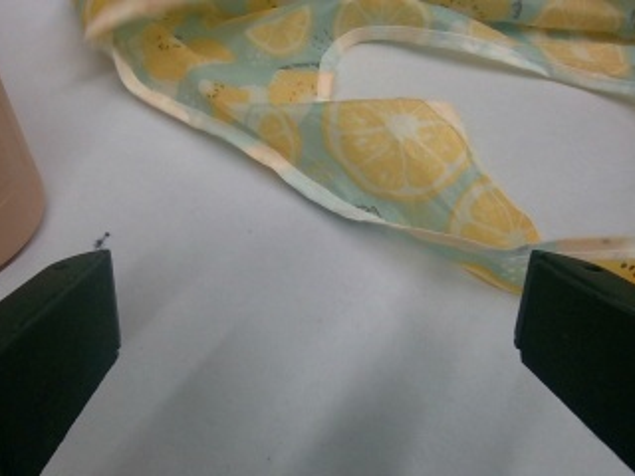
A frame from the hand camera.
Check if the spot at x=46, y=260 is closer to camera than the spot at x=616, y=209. yes
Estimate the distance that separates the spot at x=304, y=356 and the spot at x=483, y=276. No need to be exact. The distance is about 7 cm.
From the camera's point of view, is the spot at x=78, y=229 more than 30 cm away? no
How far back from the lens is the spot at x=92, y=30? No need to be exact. 18 cm, roughly.
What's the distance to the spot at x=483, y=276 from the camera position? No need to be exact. That's 15 cm.
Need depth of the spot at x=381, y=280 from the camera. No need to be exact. Somewhere near 15 cm.
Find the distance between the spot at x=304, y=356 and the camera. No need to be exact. I'd estimate 13 cm.
